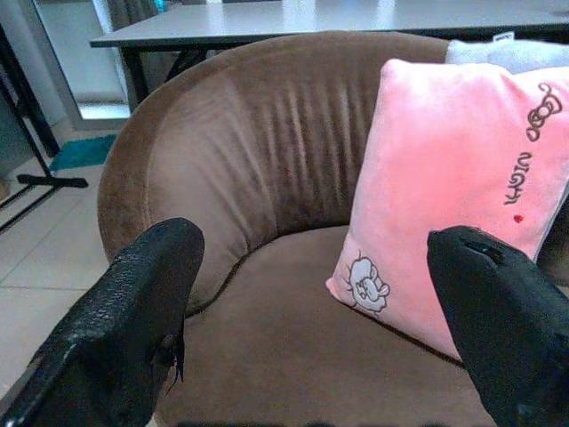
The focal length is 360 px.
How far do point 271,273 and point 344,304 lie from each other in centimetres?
15.5

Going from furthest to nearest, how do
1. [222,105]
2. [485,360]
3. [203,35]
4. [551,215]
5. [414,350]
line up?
[203,35] → [222,105] → [414,350] → [551,215] → [485,360]

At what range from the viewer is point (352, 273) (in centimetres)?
55.3

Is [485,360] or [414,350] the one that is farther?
[414,350]

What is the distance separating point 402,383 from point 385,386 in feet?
0.077

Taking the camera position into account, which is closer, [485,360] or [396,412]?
[485,360]

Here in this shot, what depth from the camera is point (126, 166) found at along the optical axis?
541 mm

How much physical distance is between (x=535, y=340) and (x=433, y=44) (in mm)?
773

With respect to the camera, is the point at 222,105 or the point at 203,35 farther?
the point at 203,35

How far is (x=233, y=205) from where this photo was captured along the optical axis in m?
0.671

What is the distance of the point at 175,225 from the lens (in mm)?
89

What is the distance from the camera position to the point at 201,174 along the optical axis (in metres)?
0.605

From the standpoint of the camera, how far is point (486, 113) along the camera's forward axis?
0.424 m

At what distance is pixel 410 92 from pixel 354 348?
372mm

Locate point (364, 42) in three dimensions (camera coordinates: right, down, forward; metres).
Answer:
(0.149, -0.345, 0.722)

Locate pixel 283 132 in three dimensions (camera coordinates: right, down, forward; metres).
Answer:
(-0.013, -0.158, 0.701)

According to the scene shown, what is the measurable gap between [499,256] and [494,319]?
0.044 feet

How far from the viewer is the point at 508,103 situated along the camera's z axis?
411 mm

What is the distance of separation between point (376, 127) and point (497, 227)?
208 mm

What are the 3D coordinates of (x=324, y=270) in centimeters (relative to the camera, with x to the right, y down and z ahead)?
(6.5, 10.5, 67.5)

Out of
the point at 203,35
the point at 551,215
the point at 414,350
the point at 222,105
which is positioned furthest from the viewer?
the point at 203,35

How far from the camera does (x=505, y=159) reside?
41.8 centimetres

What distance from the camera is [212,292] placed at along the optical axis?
2.112 ft
